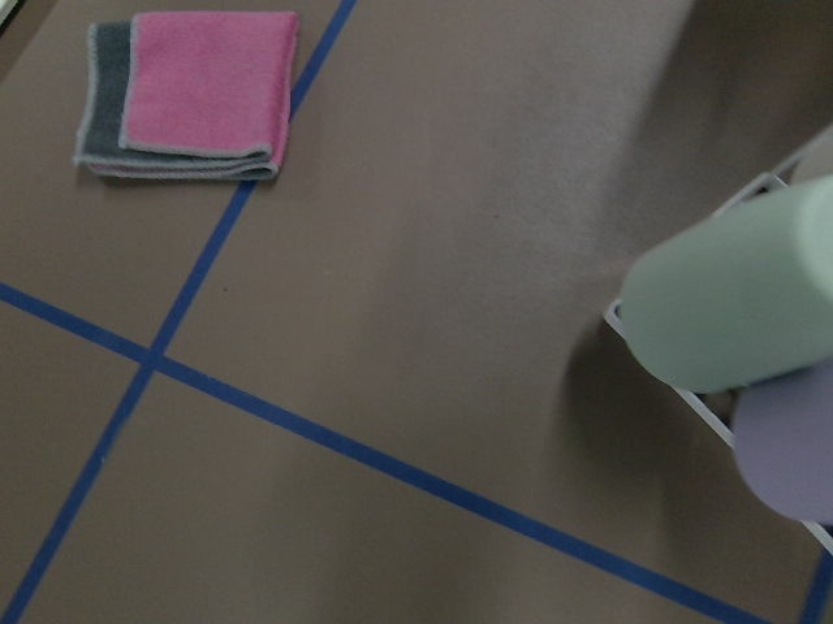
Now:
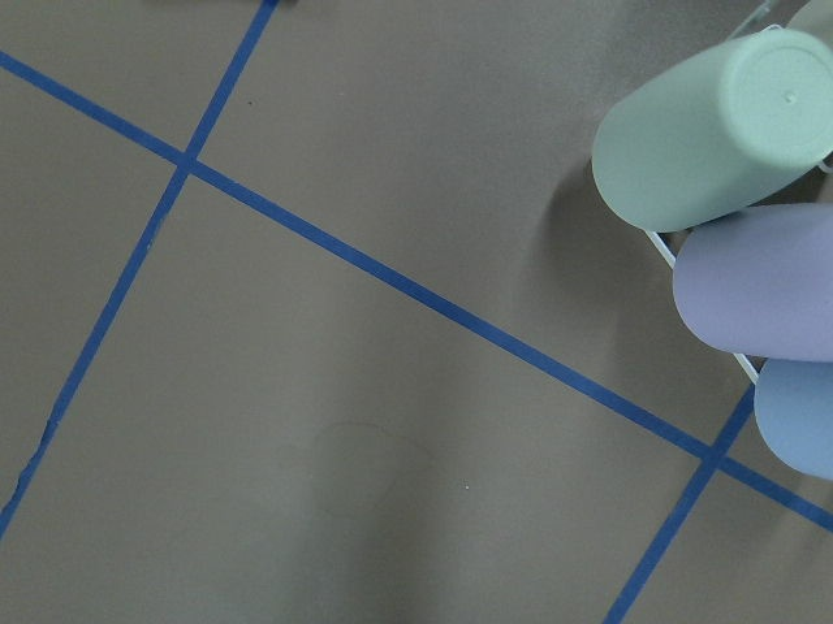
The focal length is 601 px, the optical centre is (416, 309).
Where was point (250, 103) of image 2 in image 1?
[225, 288]
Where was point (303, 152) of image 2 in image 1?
[287, 336]
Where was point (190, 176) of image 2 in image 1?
[156, 373]
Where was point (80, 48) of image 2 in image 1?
[30, 244]
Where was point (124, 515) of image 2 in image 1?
out of view
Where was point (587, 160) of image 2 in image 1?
[600, 320]
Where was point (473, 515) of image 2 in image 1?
out of view
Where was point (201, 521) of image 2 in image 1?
out of view
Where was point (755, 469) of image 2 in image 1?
out of view
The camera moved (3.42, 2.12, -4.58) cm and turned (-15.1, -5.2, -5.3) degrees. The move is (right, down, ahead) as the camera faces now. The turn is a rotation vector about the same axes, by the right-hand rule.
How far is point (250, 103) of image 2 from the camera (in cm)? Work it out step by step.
Match in image 1: (225, 288)
Lens distortion: small
With the camera's turn undone = (225, 288) rotated by (15.1, 5.2, 5.3) degrees = (286, 111)
Parallax in x = 286 - 250 = 36 px
Pixels from centre = 286 - 416 = -130 px
Depth = (focal length × move right - pixels from centre × move ahead) / parallax = (601 × 3.42 - (-130) × (-4.58)) / 36 = (2055.42 - 595.4) / 36 = 1460.02 / 36 = 40.6 cm
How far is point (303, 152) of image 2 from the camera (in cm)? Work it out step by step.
Match in image 1: (287, 336)
Lens distortion: small
With the camera's turn undone = (287, 336) rotated by (15.1, 5.2, 5.3) degrees = (346, 167)
Parallax in x = 346 - 303 = 43 px
Pixels from centre = 346 - 416 = -70 px
Depth = (focal length × move right - pixels from centre × move ahead) / parallax = (601 × 3.42 - (-70) × (-4.58)) / 43 = (2055.42 - 320.6) / 43 = 1734.82 / 43 = 40.3 cm
